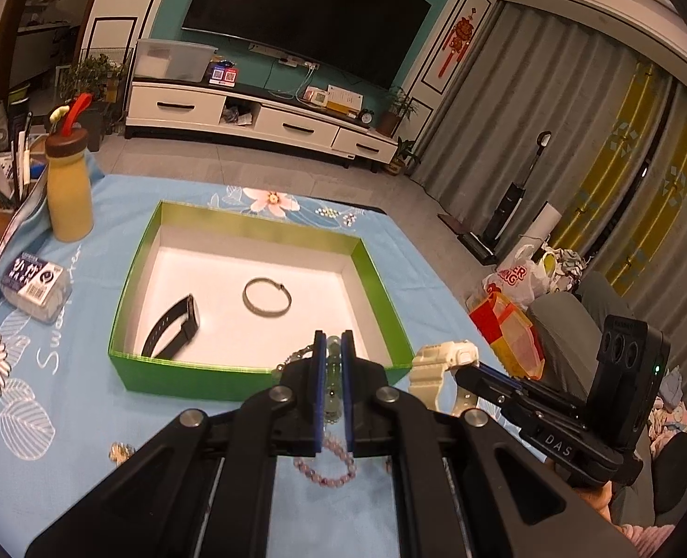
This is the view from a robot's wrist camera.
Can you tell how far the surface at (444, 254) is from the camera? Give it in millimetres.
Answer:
1830 millimetres.
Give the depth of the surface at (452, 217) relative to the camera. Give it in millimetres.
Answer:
2411 millimetres.
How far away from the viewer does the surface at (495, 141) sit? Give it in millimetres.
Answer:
2005 millimetres.
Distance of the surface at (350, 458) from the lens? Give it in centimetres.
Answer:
24.2 centimetres.
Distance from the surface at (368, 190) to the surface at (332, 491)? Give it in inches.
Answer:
80.8 inches.
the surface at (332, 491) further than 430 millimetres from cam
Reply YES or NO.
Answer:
NO.
